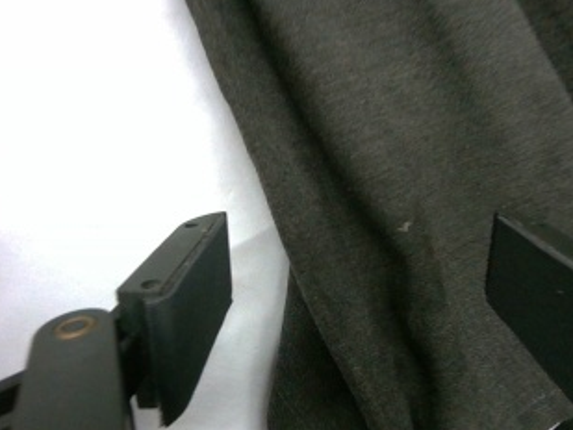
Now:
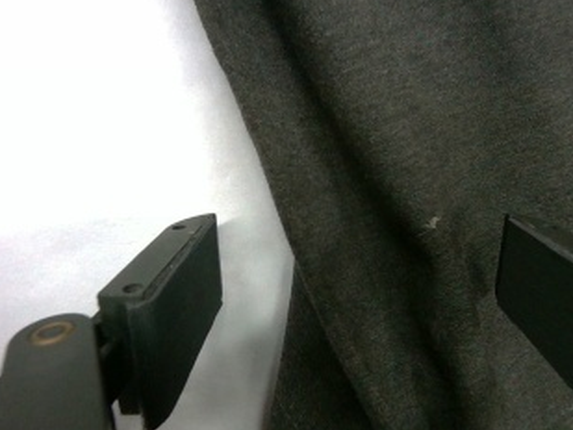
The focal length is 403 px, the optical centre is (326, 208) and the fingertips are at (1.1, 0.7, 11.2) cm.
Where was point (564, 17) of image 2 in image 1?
[513, 54]
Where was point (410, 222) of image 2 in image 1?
[386, 226]
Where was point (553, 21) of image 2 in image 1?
[503, 57]
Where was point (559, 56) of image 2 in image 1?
[510, 86]
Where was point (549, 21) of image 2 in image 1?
[500, 57]
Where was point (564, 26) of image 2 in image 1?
[513, 62]
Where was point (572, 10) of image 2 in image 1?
[519, 48]
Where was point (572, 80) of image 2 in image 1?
[523, 106]
